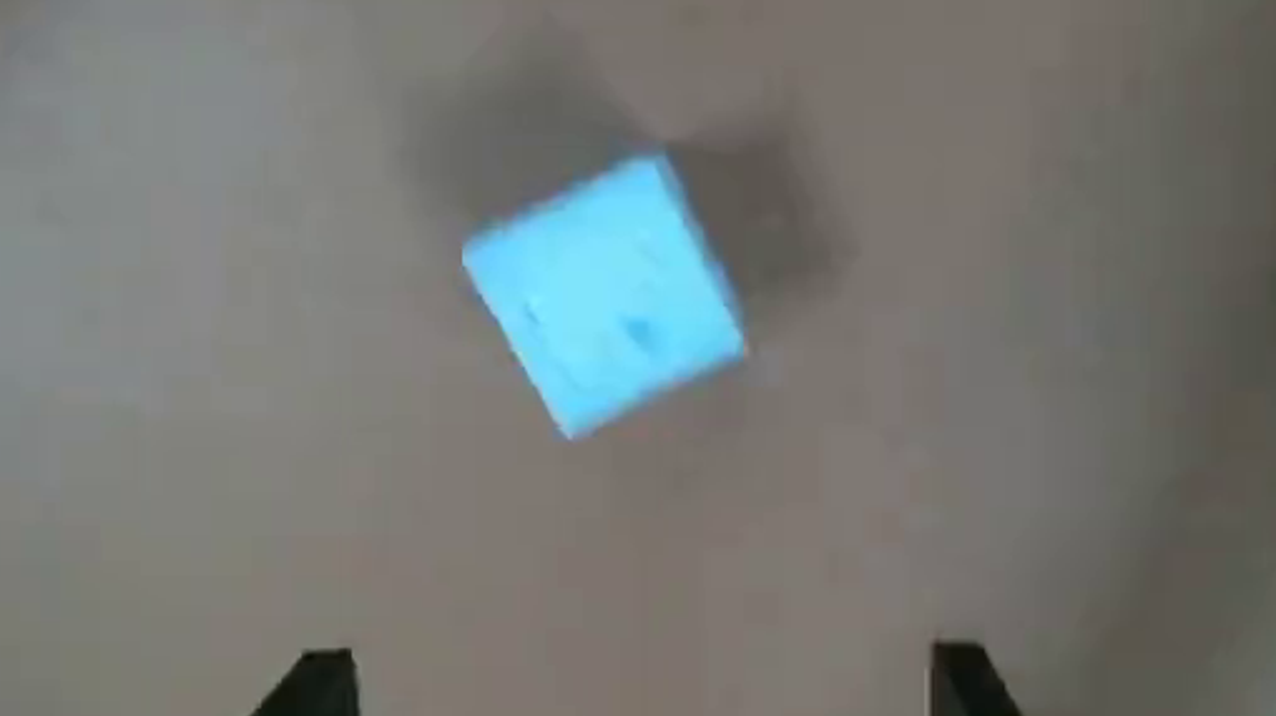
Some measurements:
[INFO] the blue block located at (606, 292) width estimate: 6.2 centimeters
